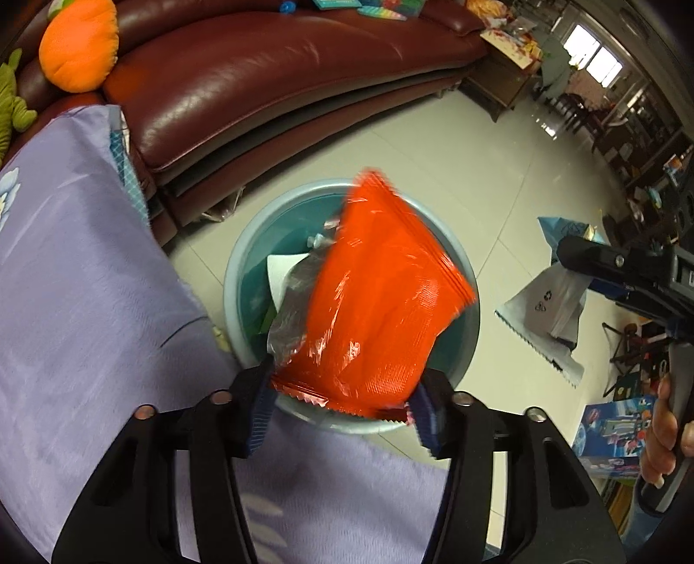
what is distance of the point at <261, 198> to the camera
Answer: Approx. 73.6 cm
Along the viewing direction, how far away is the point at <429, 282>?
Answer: Approx. 9.9 cm
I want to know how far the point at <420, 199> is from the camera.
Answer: Approx. 85.5 cm
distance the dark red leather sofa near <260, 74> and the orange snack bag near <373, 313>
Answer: Approx. 49.0 cm
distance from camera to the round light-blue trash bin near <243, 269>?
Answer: Approx. 21.1 cm
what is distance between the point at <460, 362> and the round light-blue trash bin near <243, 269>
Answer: Approx. 20.5 cm
